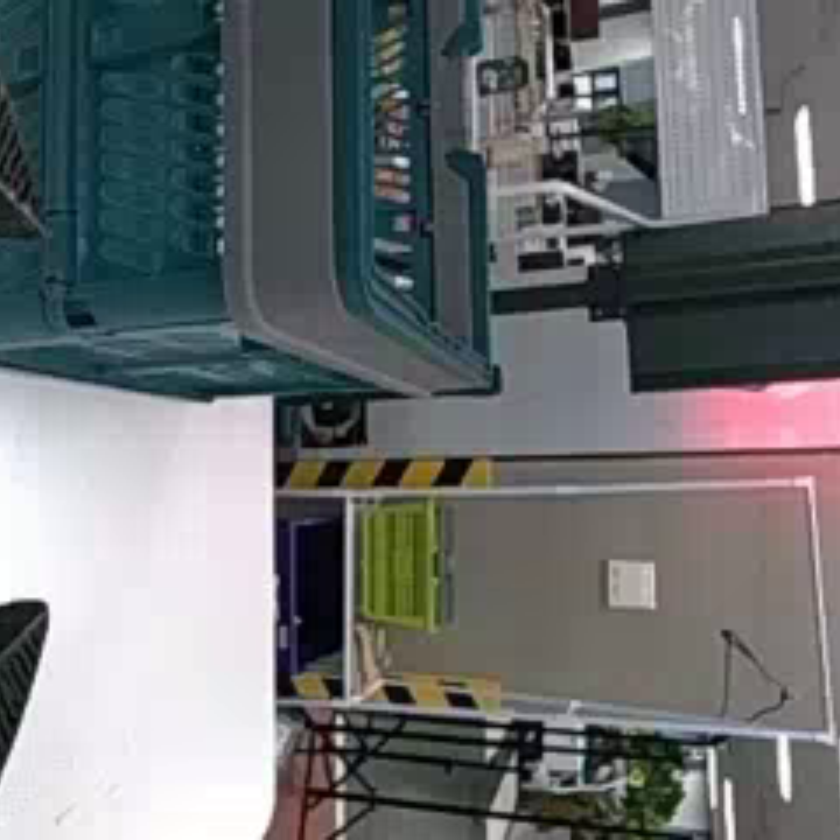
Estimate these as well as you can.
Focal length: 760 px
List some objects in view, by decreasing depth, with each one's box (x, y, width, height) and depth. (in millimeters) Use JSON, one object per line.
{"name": "yellow-green plastic crate", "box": [360, 500, 84, 134], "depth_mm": 1999}
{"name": "white pegboard", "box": [654, 0, 116, 224], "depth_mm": 1529}

